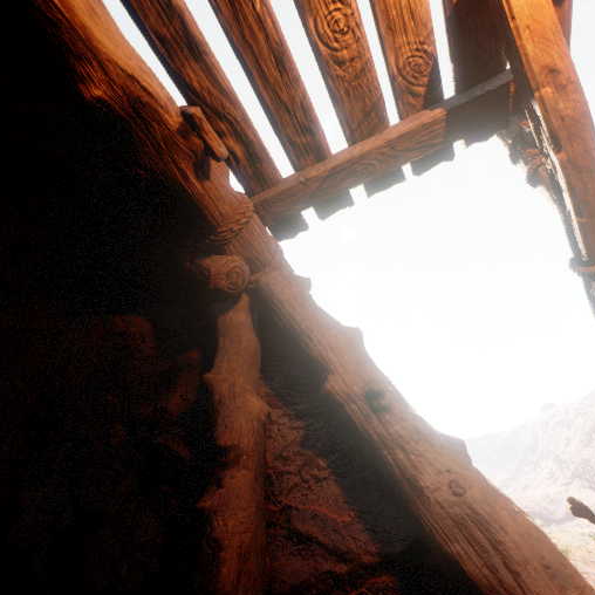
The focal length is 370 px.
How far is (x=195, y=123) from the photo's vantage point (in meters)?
2.26

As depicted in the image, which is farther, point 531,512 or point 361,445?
point 531,512

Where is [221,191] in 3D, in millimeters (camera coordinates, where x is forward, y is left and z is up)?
(2691, 559, 767)

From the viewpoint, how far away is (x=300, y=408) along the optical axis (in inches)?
105

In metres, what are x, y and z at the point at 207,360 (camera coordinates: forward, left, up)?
(3.22, 0.79, -0.55)

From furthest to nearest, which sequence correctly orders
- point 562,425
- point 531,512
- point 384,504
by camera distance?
point 562,425 → point 531,512 → point 384,504

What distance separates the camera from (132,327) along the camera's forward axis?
3.36 metres

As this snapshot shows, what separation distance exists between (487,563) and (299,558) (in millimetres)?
974

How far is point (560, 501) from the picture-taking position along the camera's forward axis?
5269cm

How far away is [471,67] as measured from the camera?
105 inches

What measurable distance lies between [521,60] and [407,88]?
0.81 metres

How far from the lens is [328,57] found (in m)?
2.52

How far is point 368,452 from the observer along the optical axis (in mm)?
2064

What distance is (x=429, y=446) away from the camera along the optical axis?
6.14 ft

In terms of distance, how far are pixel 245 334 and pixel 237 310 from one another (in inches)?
10.1

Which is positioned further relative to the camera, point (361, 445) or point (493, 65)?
point (493, 65)

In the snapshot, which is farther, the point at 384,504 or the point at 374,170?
the point at 374,170

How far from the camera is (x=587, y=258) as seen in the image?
7.20 ft

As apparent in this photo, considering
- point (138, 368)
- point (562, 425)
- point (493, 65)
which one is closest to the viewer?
point (493, 65)

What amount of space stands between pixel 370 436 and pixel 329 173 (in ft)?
6.51

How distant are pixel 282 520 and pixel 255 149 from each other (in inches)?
101

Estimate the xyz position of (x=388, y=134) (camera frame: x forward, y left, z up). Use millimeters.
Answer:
(2878, -666, 1223)

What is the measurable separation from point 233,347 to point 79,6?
2192mm
